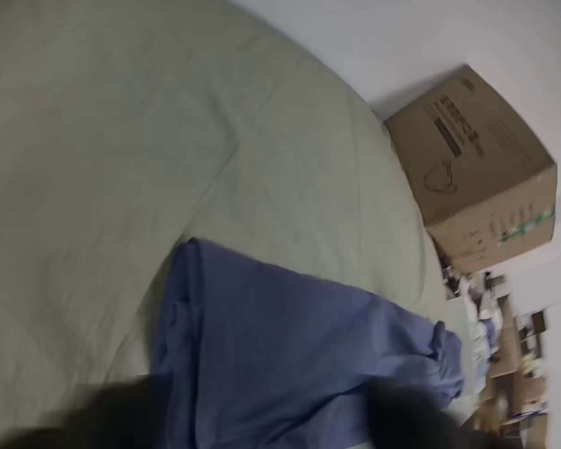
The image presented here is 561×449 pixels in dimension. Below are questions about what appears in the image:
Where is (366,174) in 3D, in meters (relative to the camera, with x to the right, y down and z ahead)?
(0.179, -0.108, 0.520)

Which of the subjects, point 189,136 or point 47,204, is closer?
point 47,204

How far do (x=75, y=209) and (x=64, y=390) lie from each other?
0.370 ft

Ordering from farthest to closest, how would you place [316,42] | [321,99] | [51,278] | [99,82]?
1. [316,42]
2. [321,99]
3. [99,82]
4. [51,278]

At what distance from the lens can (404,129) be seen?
98.6 centimetres

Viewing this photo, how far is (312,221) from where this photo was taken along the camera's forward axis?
0.996ft

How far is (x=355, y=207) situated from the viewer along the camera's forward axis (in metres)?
0.40

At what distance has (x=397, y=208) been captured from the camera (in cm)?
57.8

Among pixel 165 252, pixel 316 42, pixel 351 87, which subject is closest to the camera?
pixel 165 252

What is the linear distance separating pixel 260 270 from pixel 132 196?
0.11 metres

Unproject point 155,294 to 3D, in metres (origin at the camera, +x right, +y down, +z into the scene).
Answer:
(-0.080, 0.043, 0.149)

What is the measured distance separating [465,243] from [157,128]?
0.97 meters

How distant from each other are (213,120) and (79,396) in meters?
0.28

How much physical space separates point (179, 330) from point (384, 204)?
18.95 inches

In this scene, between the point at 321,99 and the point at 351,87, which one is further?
the point at 351,87

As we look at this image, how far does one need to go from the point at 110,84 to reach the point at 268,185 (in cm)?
20.0

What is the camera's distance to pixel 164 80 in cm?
25.1

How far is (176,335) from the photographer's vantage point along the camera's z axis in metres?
0.14

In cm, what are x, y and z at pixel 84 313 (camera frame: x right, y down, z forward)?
(-11.2, 4.7, 11.3)

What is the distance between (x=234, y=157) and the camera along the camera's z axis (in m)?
0.26

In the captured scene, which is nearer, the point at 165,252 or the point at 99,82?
the point at 165,252

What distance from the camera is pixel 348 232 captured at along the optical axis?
0.35 metres

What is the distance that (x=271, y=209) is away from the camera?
264 mm
